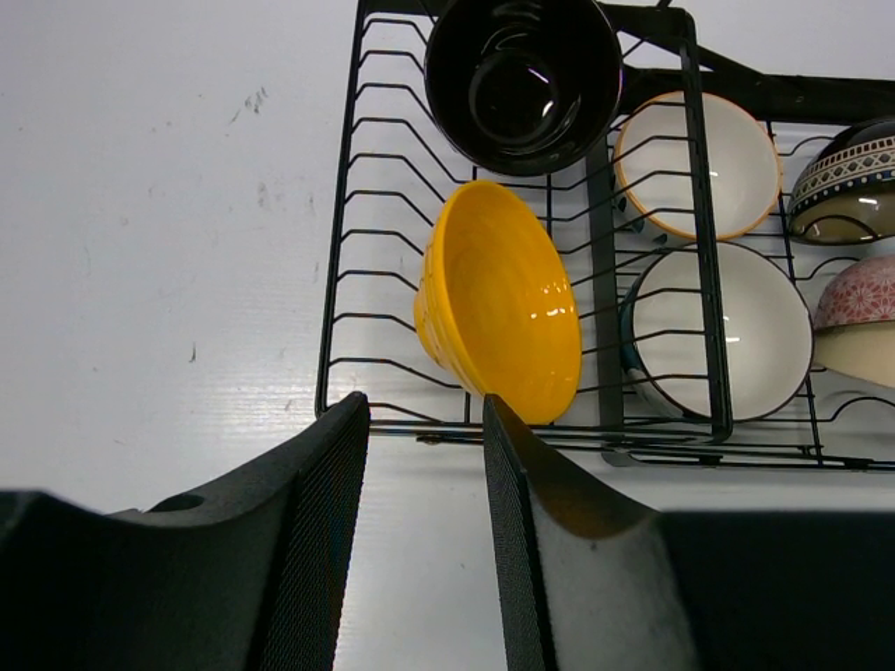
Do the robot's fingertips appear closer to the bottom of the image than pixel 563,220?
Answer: Yes.
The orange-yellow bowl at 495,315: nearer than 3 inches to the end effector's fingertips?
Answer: No.
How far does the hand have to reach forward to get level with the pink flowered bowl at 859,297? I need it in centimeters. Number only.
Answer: 14.8
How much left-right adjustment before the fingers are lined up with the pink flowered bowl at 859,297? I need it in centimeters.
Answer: 25.2 right
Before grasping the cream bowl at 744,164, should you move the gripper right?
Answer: Yes.
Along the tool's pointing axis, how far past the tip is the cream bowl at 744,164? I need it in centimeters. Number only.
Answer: 24.8
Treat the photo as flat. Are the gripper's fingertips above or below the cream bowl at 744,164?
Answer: Below.
